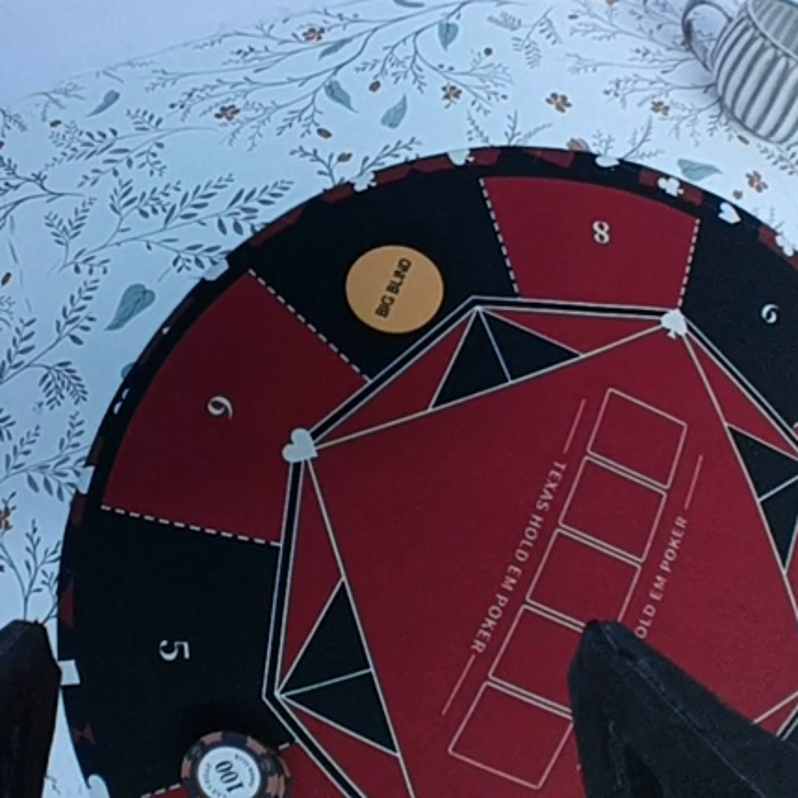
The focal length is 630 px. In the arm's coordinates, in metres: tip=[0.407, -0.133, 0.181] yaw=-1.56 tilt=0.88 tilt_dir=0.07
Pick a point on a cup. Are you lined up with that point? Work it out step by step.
Cup: pixel (782, 65)
Going straight down, the gripper lands at: (347, 637)
Gap right in the image ~ 0.276 m
Gap up in the image ~ 0.278 m
Image right, in the arm's axes = (cos(yaw), sin(yaw)) = (cos(-1.56), sin(-1.56)) = (0.011, -1.000)
Image up, in the arm's axes = (-sin(yaw), cos(yaw)) = (1.000, 0.011)
Move = gap right * image right + gap up * image up = 0.276 * (0.011, -1.000) + 0.278 * (1.000, 0.011) = (0.281, -0.273) m
Goal = tip + move = (0.407, -0.133) + (0.281, -0.273) = (0.688, -0.406) m
Distance to move = sqrt(0.281**2 + (-0.273)**2) = 0.392 m
Lined up (within 0.02 m)? 0.392 >= 0.02, so no
